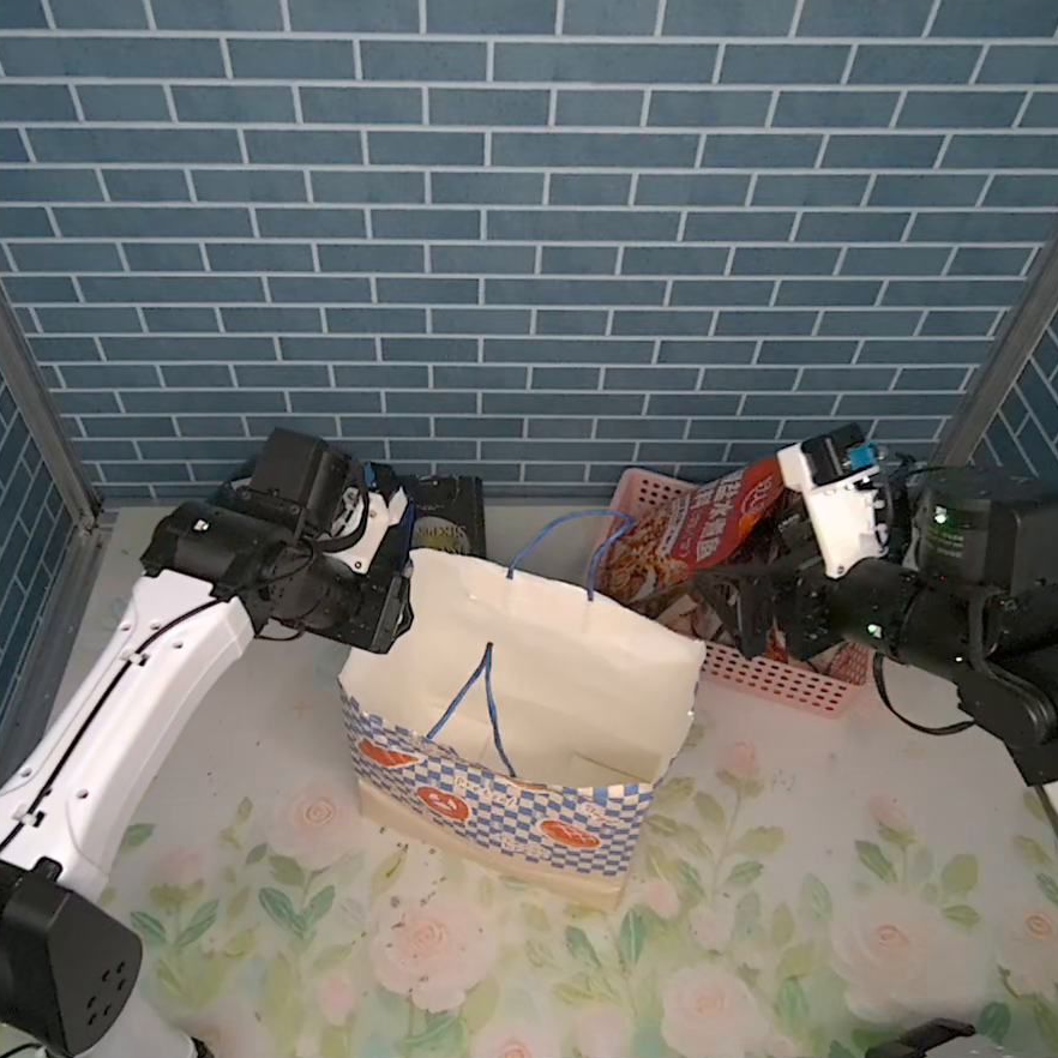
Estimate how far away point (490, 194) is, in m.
0.943
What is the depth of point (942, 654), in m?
0.515
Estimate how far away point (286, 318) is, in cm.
105.2
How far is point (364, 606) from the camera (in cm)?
69.7
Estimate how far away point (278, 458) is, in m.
0.603
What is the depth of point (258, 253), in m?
0.987
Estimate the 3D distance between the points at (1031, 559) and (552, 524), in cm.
41.3
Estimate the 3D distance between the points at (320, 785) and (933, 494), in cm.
69.1
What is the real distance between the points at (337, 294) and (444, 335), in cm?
13.6
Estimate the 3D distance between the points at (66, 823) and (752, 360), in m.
0.945
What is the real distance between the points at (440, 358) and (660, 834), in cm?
61.6
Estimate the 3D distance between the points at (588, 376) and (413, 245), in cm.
27.9
